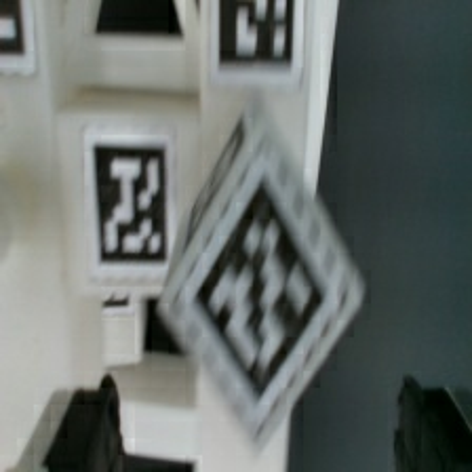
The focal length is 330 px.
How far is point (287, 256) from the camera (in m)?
0.07
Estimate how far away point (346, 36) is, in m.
0.18
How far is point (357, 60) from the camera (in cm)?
18.6
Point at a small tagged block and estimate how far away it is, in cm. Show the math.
Location: (129, 173)
Edge pixels: (87, 207), (173, 207)
Apparent size = 173 - 87 = 86 px
Physical size ~ 2.5 cm
Distance from the camera = focal length * physical size / apparent size = 330 * 2.5 / 86 = 9.6 cm
